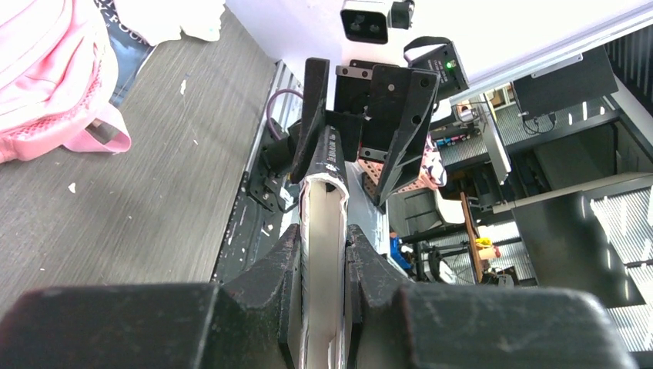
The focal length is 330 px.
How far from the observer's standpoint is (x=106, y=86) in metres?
0.317

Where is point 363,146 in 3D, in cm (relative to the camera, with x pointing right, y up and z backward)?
(3.8, 4.1, -34.1)

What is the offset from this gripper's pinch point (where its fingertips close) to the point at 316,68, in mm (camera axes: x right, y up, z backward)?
(-7, 129, -163)

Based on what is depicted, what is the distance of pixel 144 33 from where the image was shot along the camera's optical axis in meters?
0.429

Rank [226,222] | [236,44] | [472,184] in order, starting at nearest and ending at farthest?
[226,222] < [236,44] < [472,184]

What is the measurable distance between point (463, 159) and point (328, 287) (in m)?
4.144

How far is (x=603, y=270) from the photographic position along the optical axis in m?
3.287

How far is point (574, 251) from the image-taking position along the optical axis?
346.3cm

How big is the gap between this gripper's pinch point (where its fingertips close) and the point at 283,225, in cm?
47.0

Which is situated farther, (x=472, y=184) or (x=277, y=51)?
(x=472, y=184)

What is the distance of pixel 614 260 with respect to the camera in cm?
329.7

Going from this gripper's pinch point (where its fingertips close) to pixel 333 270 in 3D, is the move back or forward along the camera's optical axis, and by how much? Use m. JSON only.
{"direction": "back", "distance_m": 0.039}

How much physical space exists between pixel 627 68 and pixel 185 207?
4.691 metres

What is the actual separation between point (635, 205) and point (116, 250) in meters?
4.851

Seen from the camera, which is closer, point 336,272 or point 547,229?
point 336,272

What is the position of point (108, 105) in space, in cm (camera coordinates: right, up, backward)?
(-23.7, 8.9, -36.0)

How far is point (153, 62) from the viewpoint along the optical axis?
47.1 centimetres

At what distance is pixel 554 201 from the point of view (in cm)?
383.9

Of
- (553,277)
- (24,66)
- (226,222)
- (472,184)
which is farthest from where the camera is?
(472,184)

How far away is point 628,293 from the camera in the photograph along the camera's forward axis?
3113 mm

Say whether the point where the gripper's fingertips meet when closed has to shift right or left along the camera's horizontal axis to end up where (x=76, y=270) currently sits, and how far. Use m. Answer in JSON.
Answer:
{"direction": "left", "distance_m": 0.235}

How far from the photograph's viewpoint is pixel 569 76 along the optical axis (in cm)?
91.5

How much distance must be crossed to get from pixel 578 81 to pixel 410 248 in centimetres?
264.3

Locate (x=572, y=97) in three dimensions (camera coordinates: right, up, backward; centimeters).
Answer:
(68.2, 24.8, -91.2)

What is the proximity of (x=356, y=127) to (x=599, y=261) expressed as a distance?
13.621 ft

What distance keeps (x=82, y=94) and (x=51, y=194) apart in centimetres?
10.6

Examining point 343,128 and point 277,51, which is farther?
point 277,51
